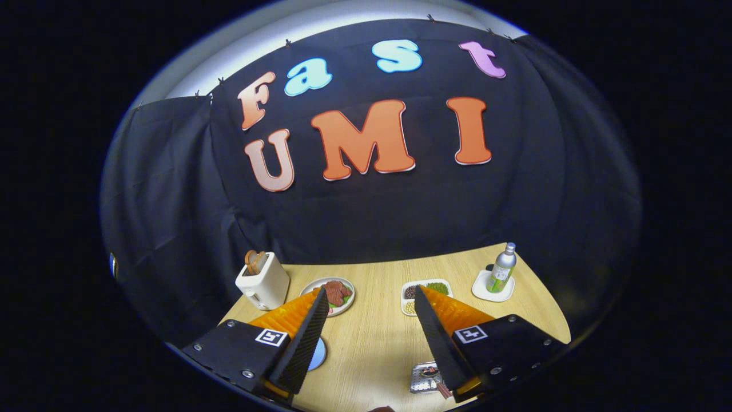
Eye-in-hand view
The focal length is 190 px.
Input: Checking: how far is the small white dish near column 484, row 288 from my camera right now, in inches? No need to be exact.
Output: 18 inches
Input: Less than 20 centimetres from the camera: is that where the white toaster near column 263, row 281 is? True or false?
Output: false
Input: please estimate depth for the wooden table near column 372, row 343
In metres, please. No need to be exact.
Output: 0.37 metres
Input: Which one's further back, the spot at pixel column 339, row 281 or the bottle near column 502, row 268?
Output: the spot at pixel column 339, row 281
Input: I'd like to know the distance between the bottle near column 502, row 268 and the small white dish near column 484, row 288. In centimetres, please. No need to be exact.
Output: 13 centimetres
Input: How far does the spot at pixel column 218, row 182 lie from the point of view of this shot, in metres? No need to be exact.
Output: 0.81 metres
